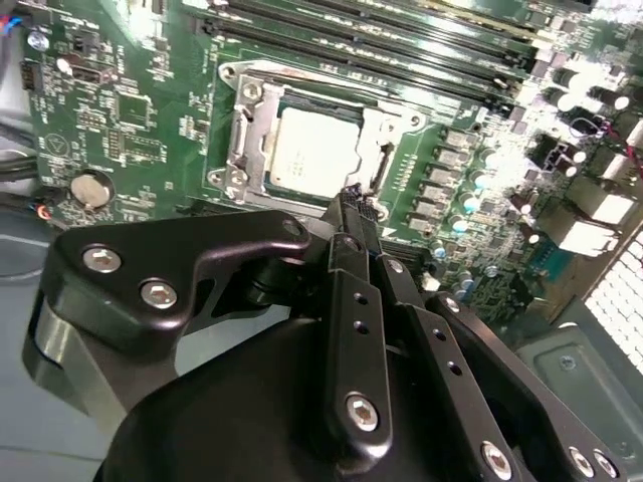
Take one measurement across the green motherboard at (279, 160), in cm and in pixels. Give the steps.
True size ~ 30.6 cm
Endpoints: (39, 160), (628, 160)
Size in the image = 628 - 39 = 589 px
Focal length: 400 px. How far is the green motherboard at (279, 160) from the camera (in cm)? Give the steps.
Depth = focal length * true size / size in the image = 400 * 30.6 / 589 = 20.8 cm
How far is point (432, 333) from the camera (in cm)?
9.3
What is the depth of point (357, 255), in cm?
11.7
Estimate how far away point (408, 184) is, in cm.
21.9
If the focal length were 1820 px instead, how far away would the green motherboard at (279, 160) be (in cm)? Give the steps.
Depth = focal length * true size / size in the image = 1820 * 30.6 / 589 = 94.6 cm
